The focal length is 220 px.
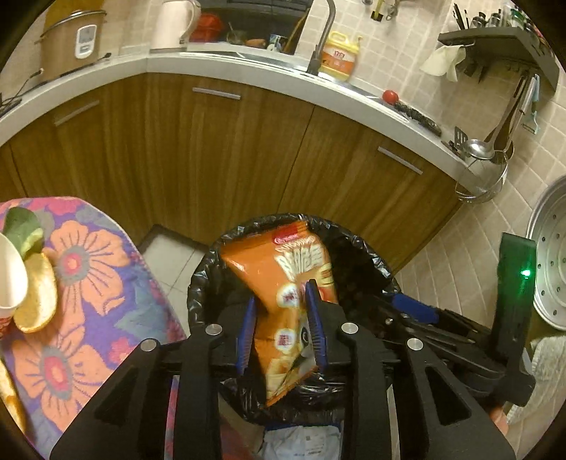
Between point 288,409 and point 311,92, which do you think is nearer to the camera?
point 288,409

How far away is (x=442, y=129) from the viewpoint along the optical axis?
0.643 metres

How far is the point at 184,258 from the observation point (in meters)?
0.915

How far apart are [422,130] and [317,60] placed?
469mm

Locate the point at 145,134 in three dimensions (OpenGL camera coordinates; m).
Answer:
(-0.463, 0.335, -0.570)

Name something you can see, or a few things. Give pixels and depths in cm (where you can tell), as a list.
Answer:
- white cup [12,275]
- pale peel [35,297]
- flowered cloth [92,300]
- black-lined trash bin [202,275]: 21.3 cm
- green scrap [20,226]
- orange snack bag [283,283]: 11.3 cm

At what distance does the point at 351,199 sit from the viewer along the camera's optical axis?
58.7 cm

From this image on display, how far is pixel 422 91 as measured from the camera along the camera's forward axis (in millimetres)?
595

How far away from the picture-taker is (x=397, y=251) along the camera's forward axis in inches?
26.65

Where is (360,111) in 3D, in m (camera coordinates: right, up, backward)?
(0.171, 0.271, -0.406)

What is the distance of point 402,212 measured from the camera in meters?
0.570

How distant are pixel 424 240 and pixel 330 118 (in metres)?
0.492

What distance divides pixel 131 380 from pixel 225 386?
127 millimetres

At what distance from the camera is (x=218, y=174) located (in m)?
0.633

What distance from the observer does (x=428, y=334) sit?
0.341ft

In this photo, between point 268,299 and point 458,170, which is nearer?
point 268,299

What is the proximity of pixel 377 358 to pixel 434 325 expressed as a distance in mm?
167

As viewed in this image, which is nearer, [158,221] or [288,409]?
[288,409]
